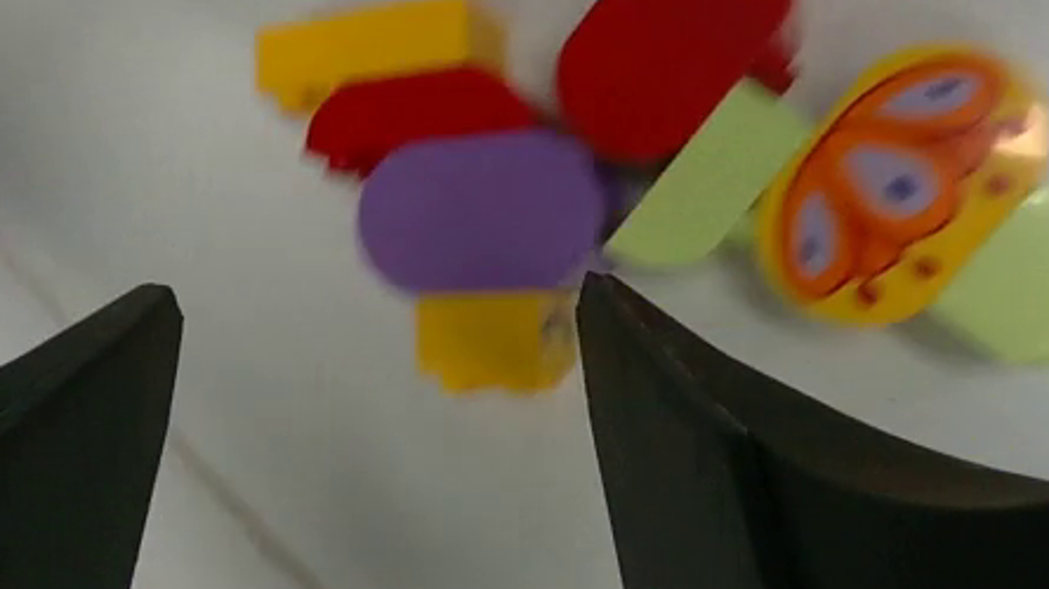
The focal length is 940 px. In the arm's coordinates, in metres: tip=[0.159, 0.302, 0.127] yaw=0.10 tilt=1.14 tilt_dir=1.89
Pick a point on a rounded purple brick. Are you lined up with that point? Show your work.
Rounded purple brick: at (496, 208)
Spot straight below the gripper: (534, 323)
Error right in the picture ≈ -0.006 m
Error up in the picture ≈ 0.028 m
Picture right, in the arm's axes = (cos(yaw), sin(yaw)) = (cos(0.10), sin(0.10)) = (0.995, 0.100)
Picture up, in the arm's axes = (-sin(yaw), cos(yaw)) = (-0.100, 0.995)
Move = error right * picture right + error up * picture up = -0.006 * (0.995, 0.100) + 0.028 * (-0.100, 0.995) = (-0.009, 0.027) m
Target = tip + move = (0.159, 0.302) + (-0.009, 0.027) = (0.150, 0.329) m
Distance to move = sqrt((-0.009)^2 + 0.027^2) = 0.028 m
Lined up (within 0.02 m)? 0.028 >= 0.02, so no
